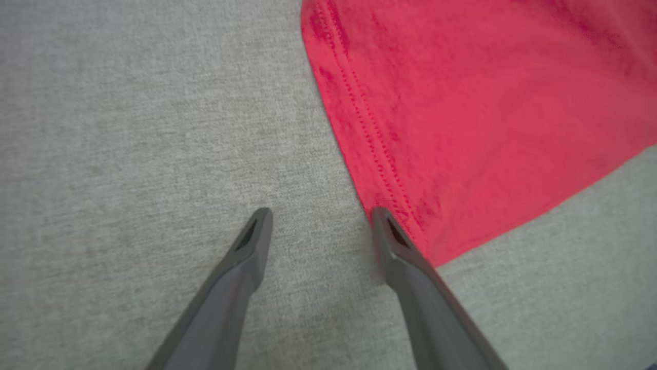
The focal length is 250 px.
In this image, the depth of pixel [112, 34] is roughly 11.0 centimetres.
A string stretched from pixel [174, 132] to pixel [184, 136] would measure 0.4 centimetres.
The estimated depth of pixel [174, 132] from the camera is 10.4 centimetres.
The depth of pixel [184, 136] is 10.4 centimetres.
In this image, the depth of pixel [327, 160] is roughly 11.4 centimetres.
